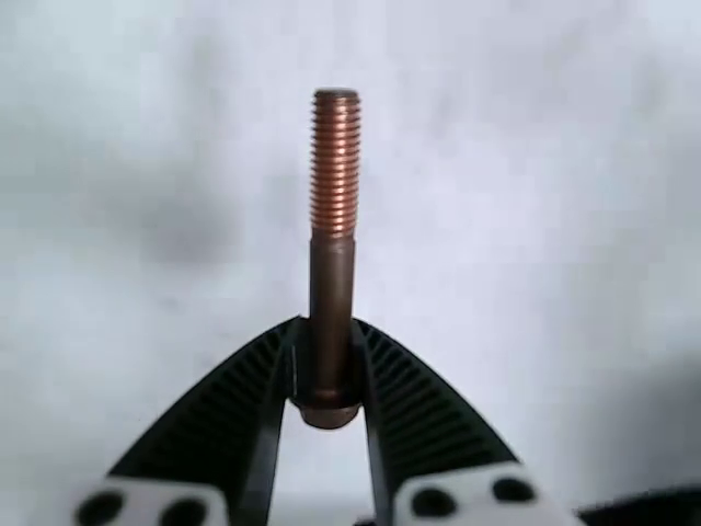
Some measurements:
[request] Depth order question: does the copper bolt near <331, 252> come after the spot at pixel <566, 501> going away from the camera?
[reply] no
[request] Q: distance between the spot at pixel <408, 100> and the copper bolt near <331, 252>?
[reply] 5.8 centimetres
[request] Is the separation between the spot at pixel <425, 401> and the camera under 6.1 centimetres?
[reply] no
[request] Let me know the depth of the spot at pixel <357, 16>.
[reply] 13.2 centimetres
